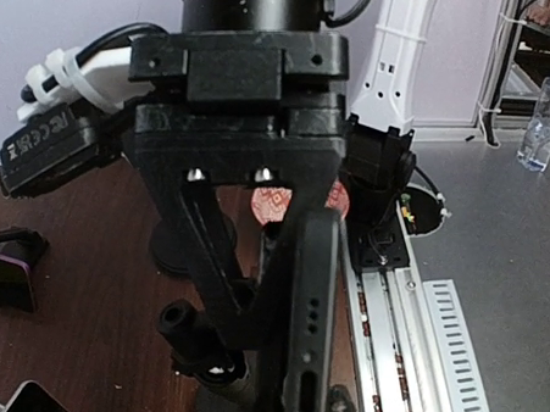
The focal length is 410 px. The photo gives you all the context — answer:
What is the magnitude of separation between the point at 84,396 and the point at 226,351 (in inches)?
12.07

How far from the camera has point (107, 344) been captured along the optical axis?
16.62 inches

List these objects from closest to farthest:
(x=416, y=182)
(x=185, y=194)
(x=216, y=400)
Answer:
1. (x=185, y=194)
2. (x=216, y=400)
3. (x=416, y=182)

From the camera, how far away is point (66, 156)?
140 mm

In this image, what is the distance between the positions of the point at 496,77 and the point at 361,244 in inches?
15.13

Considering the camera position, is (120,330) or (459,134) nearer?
(120,330)

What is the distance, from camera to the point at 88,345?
42.0 cm

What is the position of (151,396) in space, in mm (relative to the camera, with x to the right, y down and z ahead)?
(-128, 196, 380)

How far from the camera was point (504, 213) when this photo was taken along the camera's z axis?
0.53 meters

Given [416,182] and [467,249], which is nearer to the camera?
[467,249]

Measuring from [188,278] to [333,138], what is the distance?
1.312 ft

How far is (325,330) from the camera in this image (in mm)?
70

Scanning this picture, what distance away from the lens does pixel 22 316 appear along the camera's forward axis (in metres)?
0.45

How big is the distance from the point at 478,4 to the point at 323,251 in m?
0.63

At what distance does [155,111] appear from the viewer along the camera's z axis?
118mm

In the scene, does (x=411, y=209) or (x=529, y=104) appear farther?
(x=529, y=104)

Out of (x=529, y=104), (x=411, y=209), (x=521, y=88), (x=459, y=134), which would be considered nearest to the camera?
(x=411, y=209)

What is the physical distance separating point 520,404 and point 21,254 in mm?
643

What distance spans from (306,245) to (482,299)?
44.1 centimetres

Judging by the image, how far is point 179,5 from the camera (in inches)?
21.81

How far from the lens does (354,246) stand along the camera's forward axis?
19.54 inches

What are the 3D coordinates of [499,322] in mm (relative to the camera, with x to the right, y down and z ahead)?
(256, 136, 410)

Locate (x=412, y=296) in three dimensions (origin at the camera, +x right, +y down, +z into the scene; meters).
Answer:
(0.158, 0.106, 0.447)
